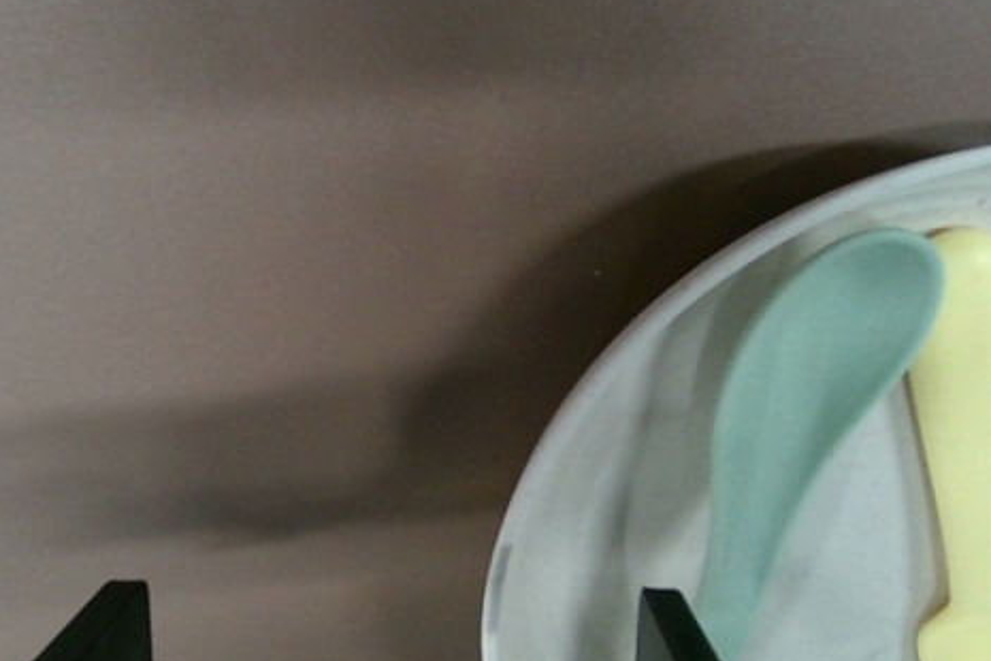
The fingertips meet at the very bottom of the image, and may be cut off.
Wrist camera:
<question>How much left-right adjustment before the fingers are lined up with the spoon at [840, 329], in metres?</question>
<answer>0.086m to the right to line up with the spoon at [840, 329].</answer>
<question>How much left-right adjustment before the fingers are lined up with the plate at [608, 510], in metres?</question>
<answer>0.047m to the right to line up with the plate at [608, 510].</answer>
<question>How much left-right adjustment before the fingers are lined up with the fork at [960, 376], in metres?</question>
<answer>0.121m to the right to line up with the fork at [960, 376].</answer>
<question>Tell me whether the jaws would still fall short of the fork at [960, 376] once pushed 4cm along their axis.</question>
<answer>no</answer>
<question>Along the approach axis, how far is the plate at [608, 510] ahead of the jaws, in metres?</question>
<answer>Approx. 0.028m.</answer>
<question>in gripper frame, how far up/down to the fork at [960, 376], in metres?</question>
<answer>The up/down offset of the fork at [960, 376] from the tool axis, in gripper coordinates, is 0.049m up.</answer>
